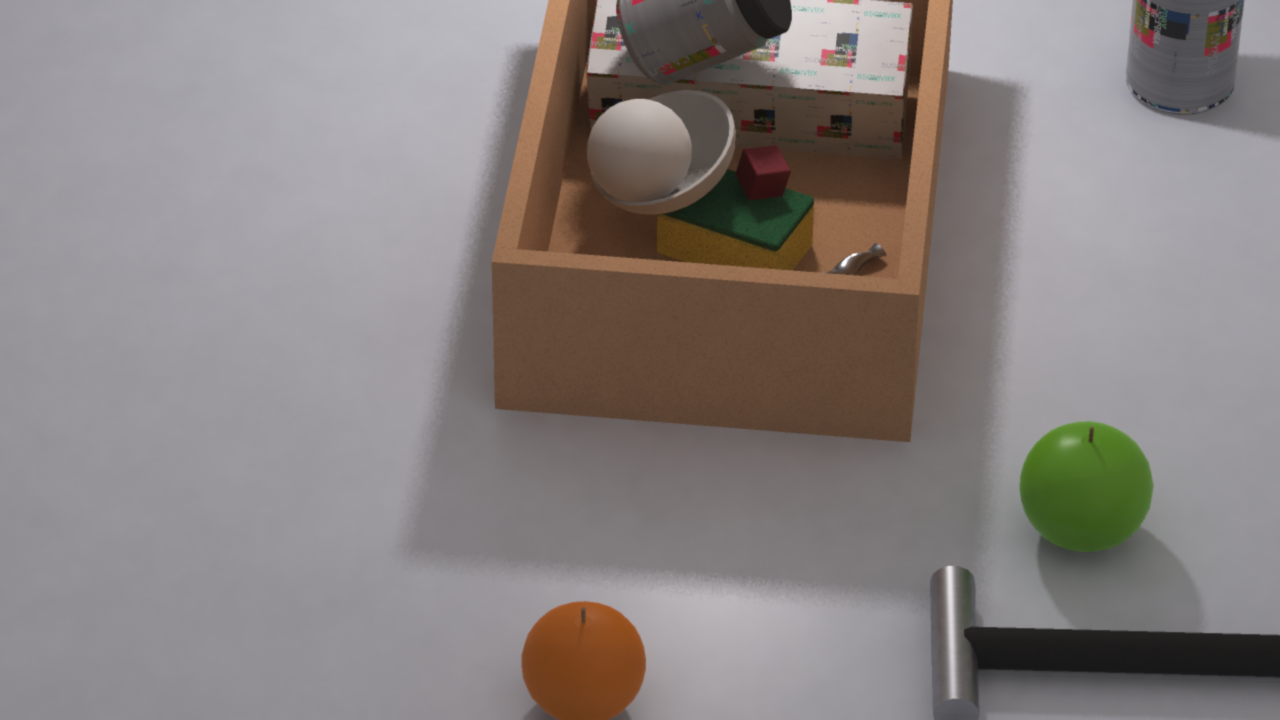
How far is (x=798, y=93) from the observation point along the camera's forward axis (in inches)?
115.33

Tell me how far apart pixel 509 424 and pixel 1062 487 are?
1.176ft

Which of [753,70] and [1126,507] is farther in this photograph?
[753,70]

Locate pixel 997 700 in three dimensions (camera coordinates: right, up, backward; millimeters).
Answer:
(208, -198, -2608)

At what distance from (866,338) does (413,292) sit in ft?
1.069

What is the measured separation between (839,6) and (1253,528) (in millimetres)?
477

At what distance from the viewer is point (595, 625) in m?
2.560

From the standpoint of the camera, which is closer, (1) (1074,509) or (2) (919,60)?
(1) (1074,509)

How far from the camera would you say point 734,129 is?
2.857 metres

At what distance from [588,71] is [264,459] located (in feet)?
1.195

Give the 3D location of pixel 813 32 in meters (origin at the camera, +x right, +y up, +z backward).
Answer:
(0.114, 0.216, -2.947)

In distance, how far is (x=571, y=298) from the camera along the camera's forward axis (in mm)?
2730

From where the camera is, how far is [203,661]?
262.9 cm

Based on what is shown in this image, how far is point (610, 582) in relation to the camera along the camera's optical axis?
8.795 ft

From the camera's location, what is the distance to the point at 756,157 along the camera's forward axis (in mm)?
2872

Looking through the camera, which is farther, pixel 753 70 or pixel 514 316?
pixel 753 70

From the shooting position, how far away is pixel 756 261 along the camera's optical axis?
2.867 metres
